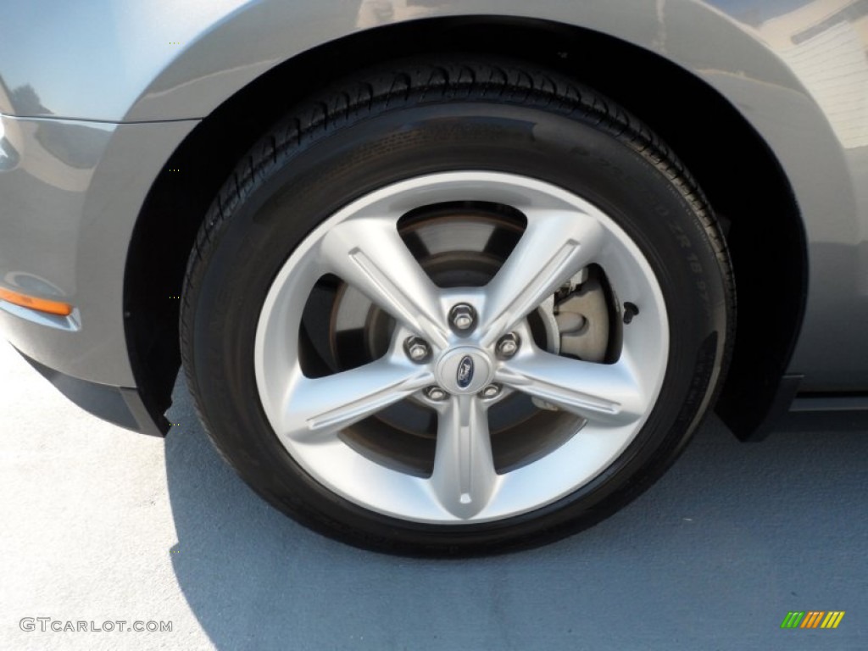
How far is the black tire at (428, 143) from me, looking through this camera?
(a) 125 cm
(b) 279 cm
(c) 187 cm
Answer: a
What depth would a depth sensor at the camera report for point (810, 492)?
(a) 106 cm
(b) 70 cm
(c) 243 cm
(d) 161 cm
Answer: d
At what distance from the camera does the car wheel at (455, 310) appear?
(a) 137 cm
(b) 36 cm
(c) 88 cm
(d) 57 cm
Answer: a
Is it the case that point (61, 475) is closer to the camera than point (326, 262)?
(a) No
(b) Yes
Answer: a
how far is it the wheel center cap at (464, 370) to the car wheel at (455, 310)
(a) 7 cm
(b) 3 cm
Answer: a
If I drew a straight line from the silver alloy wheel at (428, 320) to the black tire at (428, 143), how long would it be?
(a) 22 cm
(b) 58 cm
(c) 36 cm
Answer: a
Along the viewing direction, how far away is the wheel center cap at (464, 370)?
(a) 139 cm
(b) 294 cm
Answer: a
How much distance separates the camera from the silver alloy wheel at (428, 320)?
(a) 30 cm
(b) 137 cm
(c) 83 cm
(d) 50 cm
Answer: b
